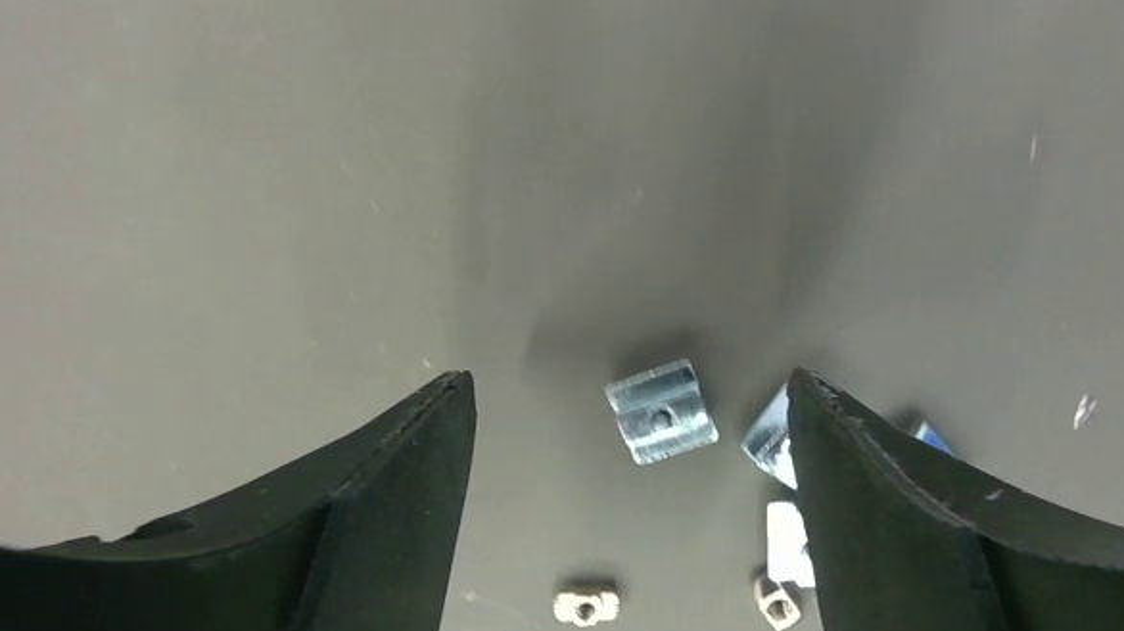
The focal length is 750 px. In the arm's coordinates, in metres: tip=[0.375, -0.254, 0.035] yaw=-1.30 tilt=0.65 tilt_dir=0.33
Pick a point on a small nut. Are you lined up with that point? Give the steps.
Small nut: at (777, 607)
Where the gripper would land if lowered straight down: (632, 362)
Error right in the picture ≈ 0.034 m
Error up in the picture ≈ -0.062 m
Picture right, in the arm's axes = (cos(yaw), sin(yaw)) = (cos(-1.30), sin(-1.30)) = (0.267, -0.964)
Picture up, in the arm's axes = (-sin(yaw), cos(yaw)) = (0.964, 0.267)
Move = error right × picture right + error up × picture up = 0.034 × (0.267, -0.964) + (-0.062) × (0.964, 0.267) = (-0.051, -0.049) m
Target = tip + move = (0.375, -0.254) + (-0.051, -0.049) = (0.324, -0.303) m
Length of the move = √((-0.051)² + (-0.049)²) = 0.071 m
Lined up (within 0.02 m)? 0.071 ≥ 0.02, so no
